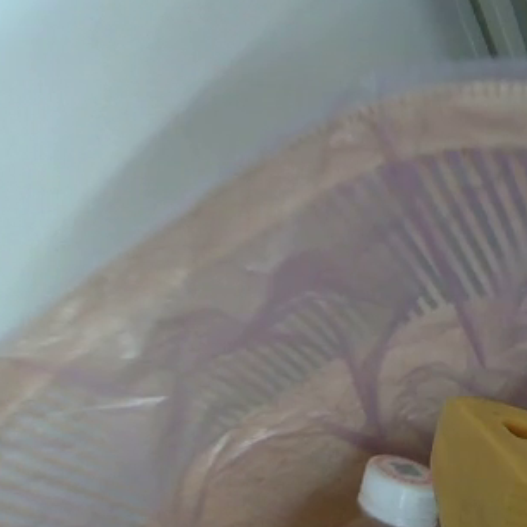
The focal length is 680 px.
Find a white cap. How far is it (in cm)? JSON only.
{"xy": [393, 496], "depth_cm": 25.8}
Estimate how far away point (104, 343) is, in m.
0.207
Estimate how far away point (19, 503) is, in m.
0.221
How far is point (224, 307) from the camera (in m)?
0.210
